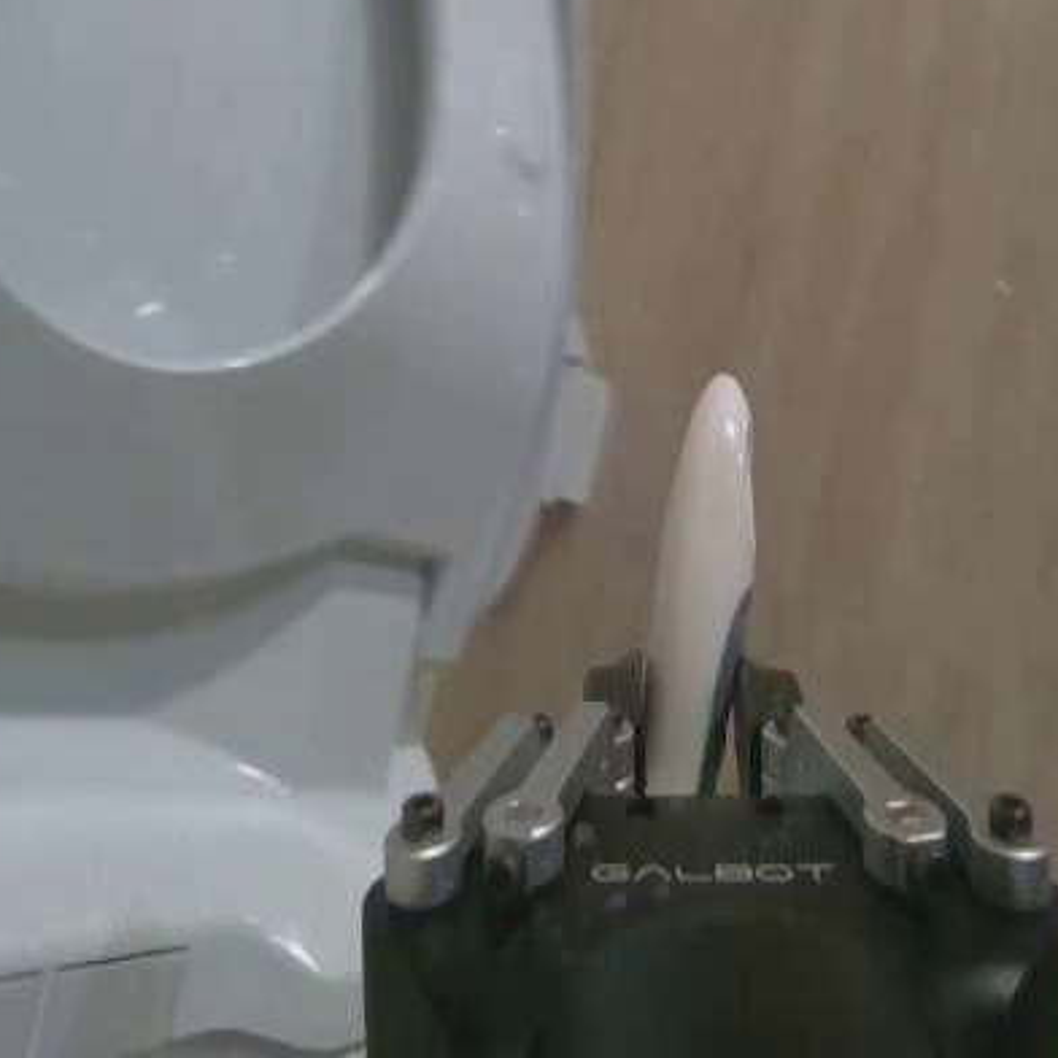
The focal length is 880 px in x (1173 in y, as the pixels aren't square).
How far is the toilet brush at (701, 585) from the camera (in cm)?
19.5
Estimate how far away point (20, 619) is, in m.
0.316
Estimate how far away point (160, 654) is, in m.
0.353
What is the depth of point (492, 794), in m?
0.148
